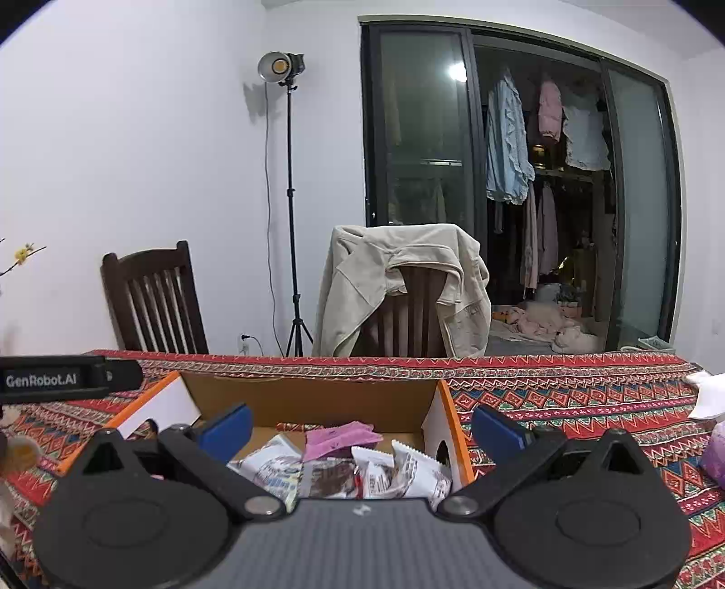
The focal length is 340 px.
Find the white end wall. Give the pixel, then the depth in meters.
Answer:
(437, 434), 0.311 meters

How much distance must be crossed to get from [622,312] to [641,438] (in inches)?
84.31

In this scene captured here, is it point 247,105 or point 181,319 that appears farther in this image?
point 247,105

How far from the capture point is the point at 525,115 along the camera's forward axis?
6.822 feet

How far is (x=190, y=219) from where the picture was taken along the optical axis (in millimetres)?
1077

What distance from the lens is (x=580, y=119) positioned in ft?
6.465

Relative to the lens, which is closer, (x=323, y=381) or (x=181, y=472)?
(x=181, y=472)

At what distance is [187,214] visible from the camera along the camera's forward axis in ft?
3.477

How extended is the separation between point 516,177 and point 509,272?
1129 millimetres

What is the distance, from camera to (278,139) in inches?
60.04

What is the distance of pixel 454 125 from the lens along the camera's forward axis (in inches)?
65.69

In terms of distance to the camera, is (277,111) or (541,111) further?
(541,111)

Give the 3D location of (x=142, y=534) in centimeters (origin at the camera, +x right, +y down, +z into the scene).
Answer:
(-3.7, 3.5, 3.9)

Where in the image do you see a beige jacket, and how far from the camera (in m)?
(399, 284), 1.078 m

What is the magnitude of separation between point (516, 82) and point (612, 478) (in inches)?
116.77

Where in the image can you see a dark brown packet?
(329, 480)

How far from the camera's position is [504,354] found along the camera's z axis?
2.490m

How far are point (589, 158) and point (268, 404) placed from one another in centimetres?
303.8

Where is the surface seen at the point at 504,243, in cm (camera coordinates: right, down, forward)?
(131.8, -78.6, 291.1)

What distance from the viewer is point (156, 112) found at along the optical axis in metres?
0.788

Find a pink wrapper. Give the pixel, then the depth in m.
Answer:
[340, 439], 0.294 m
